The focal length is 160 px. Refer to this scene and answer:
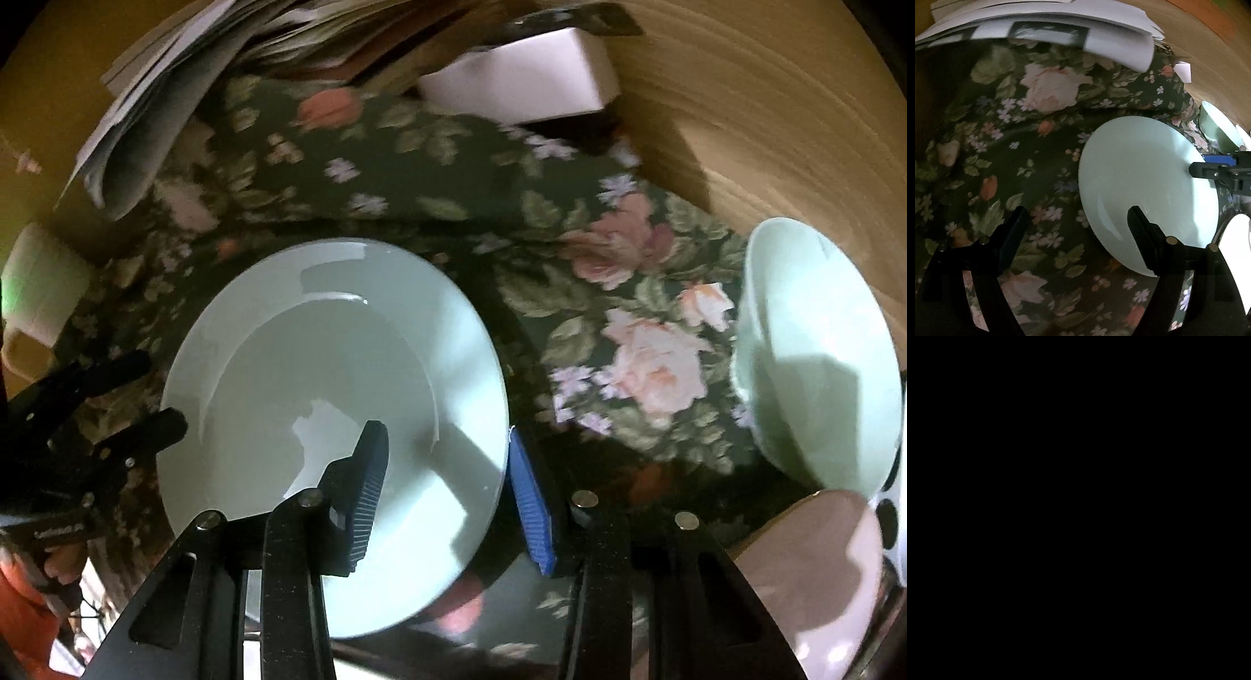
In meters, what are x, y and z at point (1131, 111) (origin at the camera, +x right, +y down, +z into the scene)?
(0.065, -0.075, 0.195)

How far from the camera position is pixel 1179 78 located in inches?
5.94

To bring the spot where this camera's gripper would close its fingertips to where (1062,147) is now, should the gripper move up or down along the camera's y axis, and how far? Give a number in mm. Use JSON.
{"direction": "up", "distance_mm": 54}

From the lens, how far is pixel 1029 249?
106 millimetres

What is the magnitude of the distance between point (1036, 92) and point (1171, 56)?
0.633 ft

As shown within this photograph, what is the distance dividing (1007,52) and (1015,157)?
0.097 metres

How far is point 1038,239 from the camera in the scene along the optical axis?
4.44 inches

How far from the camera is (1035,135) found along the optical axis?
0.160 m

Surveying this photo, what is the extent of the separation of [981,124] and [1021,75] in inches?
2.77

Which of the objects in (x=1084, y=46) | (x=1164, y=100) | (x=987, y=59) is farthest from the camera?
(x=1164, y=100)

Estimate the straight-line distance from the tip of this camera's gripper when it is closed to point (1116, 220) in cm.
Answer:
3.5

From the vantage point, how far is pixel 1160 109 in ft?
0.614

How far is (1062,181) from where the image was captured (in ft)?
0.468

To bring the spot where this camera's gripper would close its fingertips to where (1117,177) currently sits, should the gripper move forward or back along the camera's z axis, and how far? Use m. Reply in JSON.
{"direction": "forward", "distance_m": 0.021}

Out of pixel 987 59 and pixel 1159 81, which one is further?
pixel 1159 81

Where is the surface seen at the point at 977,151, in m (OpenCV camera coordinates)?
(-0.110, -0.017, 0.139)

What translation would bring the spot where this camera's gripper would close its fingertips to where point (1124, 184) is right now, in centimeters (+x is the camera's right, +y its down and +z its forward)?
(4.5, -1.7, 2.0)

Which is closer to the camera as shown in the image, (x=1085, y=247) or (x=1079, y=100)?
(x=1085, y=247)

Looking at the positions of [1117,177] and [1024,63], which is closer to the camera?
[1024,63]

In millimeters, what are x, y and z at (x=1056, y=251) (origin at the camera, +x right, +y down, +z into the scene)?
(-20, 65, 110)

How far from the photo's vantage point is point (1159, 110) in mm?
194

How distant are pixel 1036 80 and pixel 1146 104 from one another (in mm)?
128

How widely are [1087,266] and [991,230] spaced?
3.24 inches

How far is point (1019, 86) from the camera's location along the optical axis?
0.383ft

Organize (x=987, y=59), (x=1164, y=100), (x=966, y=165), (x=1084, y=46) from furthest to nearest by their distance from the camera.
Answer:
(x=1164, y=100) > (x=966, y=165) > (x=987, y=59) > (x=1084, y=46)

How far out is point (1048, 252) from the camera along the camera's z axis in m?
0.108

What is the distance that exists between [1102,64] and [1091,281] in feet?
0.587
